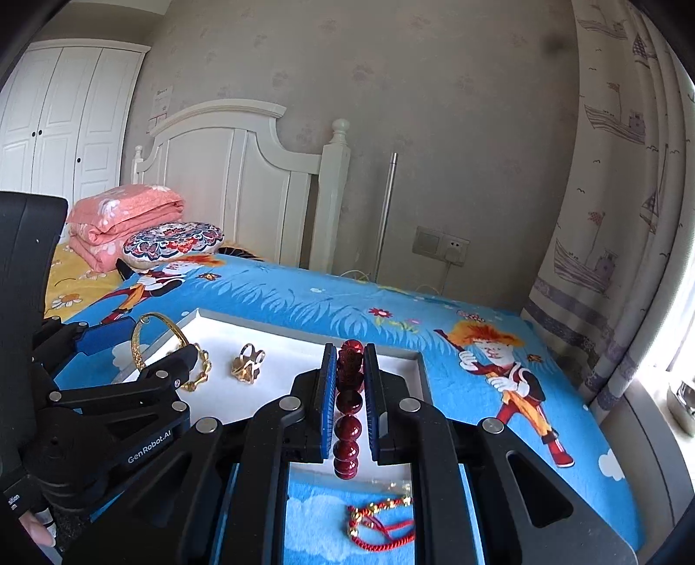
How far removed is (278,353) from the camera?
1.002 feet

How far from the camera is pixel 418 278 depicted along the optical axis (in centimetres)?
87.7

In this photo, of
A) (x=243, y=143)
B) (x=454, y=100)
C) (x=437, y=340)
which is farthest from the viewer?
(x=243, y=143)

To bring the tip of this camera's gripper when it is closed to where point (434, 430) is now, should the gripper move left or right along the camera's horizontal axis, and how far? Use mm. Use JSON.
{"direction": "right", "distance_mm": 22}

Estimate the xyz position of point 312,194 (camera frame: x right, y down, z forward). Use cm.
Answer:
(-12.8, -32.5, 89.1)

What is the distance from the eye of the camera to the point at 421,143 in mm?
742

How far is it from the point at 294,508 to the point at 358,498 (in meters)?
0.05

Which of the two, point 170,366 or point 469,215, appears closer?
point 170,366

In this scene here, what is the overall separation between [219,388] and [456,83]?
983mm

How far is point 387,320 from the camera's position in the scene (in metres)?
0.44

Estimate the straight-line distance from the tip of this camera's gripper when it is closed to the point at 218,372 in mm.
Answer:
201

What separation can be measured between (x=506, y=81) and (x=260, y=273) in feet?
3.09

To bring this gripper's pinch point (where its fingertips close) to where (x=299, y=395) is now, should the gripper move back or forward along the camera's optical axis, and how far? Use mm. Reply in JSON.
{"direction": "back", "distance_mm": 45}

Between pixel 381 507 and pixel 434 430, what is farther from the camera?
pixel 381 507

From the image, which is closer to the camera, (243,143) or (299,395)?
(299,395)

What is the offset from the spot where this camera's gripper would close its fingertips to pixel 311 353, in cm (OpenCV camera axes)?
(-4.6, 4.3, 18.3)

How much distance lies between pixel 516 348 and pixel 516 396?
0.15 meters

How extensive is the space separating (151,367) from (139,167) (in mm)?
1889

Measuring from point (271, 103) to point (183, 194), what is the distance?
663 millimetres

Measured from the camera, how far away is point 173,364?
0.413ft

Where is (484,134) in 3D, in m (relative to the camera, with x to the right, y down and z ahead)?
(0.419, -0.475, 0.662)

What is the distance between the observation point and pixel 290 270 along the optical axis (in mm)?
565

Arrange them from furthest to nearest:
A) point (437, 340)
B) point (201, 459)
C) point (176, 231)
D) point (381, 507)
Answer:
point (176, 231), point (437, 340), point (381, 507), point (201, 459)

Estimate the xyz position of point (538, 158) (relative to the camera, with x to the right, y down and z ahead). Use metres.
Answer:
(0.594, -0.405, 0.615)

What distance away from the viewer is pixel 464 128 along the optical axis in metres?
0.68

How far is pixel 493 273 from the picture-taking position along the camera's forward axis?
2.569 ft

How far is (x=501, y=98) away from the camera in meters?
0.59
